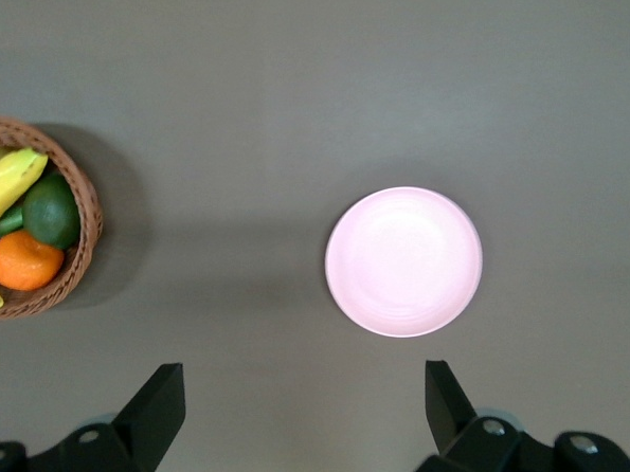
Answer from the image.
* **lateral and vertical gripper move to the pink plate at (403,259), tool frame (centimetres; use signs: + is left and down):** [-10.9, 3.6]
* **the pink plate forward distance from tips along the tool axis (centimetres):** 37.1
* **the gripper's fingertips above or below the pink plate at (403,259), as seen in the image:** below
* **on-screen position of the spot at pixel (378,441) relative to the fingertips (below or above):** below
